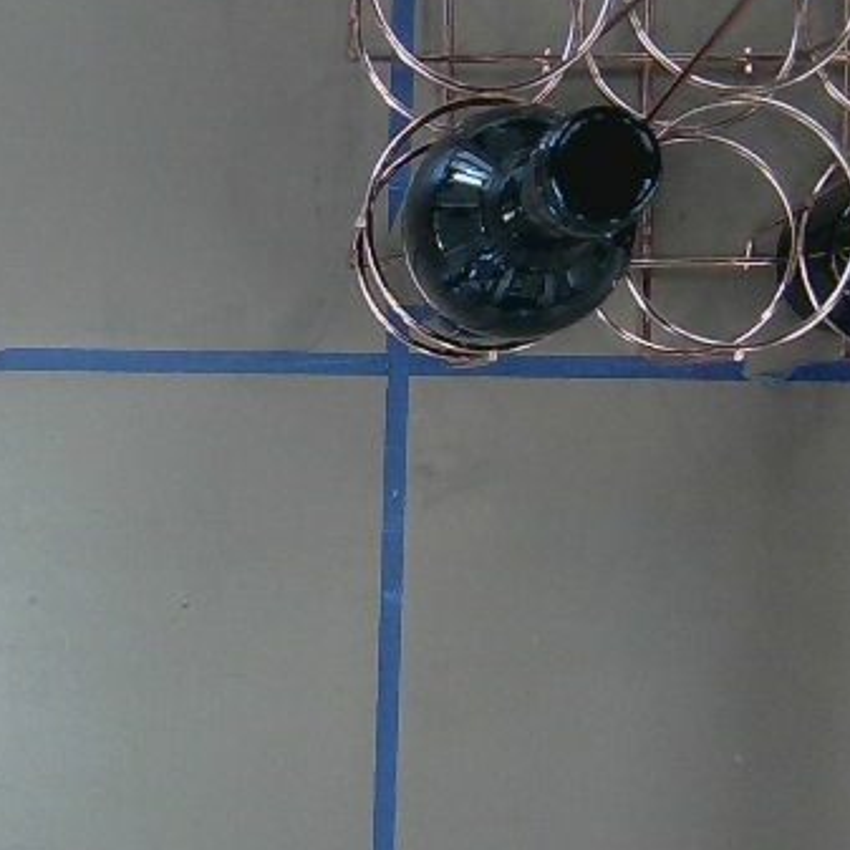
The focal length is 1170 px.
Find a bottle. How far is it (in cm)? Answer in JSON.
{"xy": [523, 205], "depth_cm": 29.4}
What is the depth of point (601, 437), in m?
0.521
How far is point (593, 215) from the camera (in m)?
0.263
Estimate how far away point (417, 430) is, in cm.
52.0
